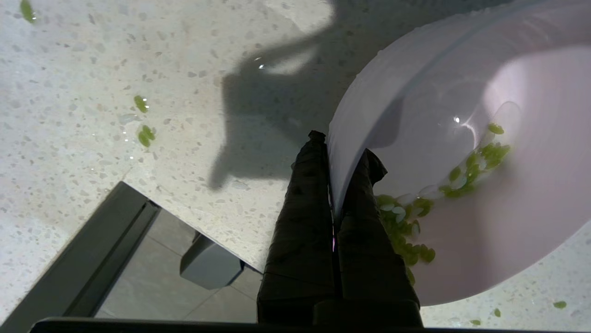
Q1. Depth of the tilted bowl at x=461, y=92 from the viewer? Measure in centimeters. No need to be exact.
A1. 14 centimeters

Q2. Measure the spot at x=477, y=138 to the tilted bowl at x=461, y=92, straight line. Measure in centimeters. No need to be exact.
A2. 3 centimeters

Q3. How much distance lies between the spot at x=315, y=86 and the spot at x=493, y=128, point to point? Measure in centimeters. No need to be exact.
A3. 9 centimeters

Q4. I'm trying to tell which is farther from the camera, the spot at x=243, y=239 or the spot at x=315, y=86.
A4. The spot at x=243, y=239

